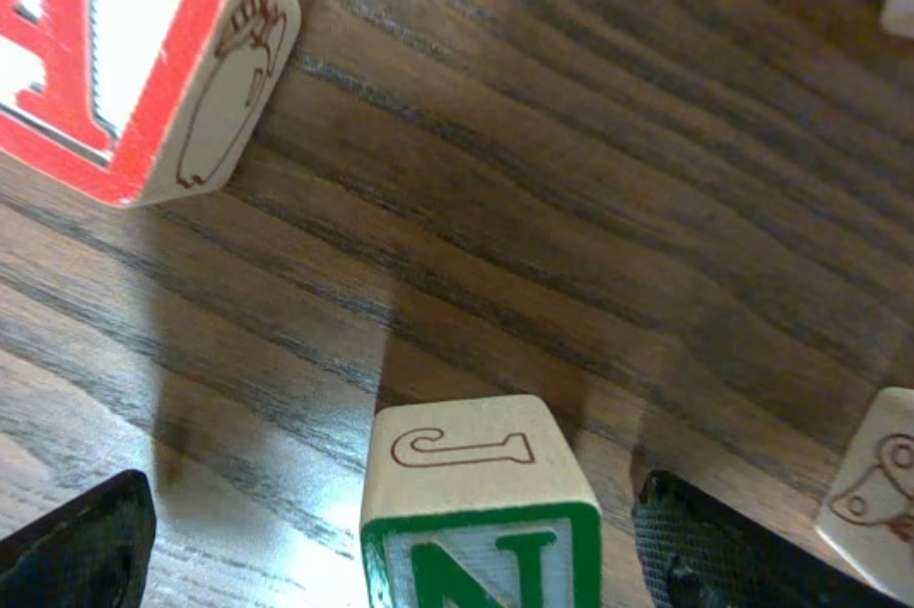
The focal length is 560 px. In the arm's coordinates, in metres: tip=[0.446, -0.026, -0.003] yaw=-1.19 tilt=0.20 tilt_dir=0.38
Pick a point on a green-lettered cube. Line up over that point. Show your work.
Green-lettered cube: pixel (482, 514)
Going straight down, the gripper lands at: (384, 503)
Error right in the image ≈ 0.012 m
Error up in the image ≈ 0.016 m
Image right, in the arm's axes = (cos(yaw), sin(yaw)) = (cos(-1.19), sin(-1.19)) = (0.372, -0.928)
Image up, in the arm's axes = (-sin(yaw), cos(yaw)) = (0.928, 0.372)
Move = error right · image right + error up · image up = 0.012 · (0.372, -0.928) + 0.016 · (0.928, 0.372) = (0.019, -0.005) m
New position = tip + move = (0.446, -0.026) + (0.019, -0.005) = (0.465, -0.031) m
Distance to move = √(0.019² + (-0.005)²) = 0.01965 m
Lined up to begin with (within 0.02 m)? 0.01965 < 0.02, so yes
